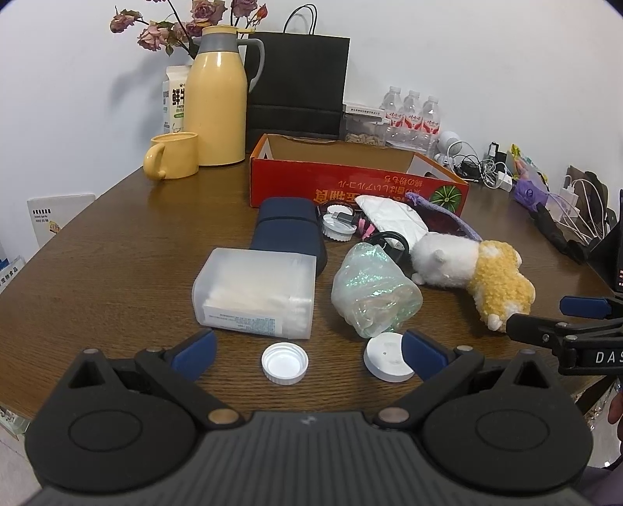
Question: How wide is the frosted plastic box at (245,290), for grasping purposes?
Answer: About 8.3 cm

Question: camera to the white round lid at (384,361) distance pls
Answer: About 18.5 cm

